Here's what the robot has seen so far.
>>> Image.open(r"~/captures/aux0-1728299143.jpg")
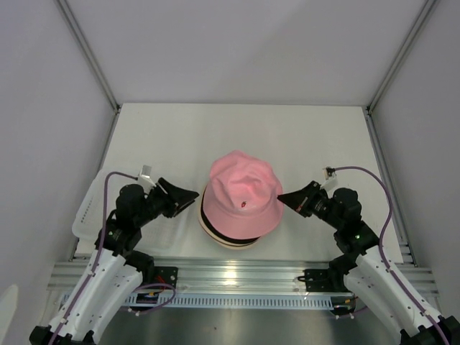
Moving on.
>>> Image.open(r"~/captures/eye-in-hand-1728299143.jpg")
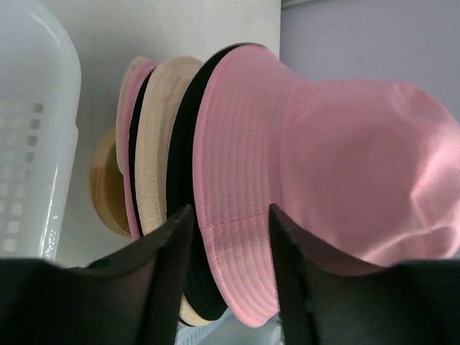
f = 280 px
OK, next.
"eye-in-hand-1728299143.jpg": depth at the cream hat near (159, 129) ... 20.7 centimeters
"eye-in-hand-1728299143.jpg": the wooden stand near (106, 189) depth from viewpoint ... 32.2 centimeters
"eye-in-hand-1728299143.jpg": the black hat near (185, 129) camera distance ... 20.5 centimeters
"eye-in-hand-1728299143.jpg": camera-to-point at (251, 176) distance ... 19.4 centimeters
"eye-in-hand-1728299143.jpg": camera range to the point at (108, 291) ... 4.6 centimeters
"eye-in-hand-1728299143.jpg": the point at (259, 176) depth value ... 19.5 centimeters
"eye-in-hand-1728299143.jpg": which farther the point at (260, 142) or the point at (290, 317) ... the point at (260, 142)
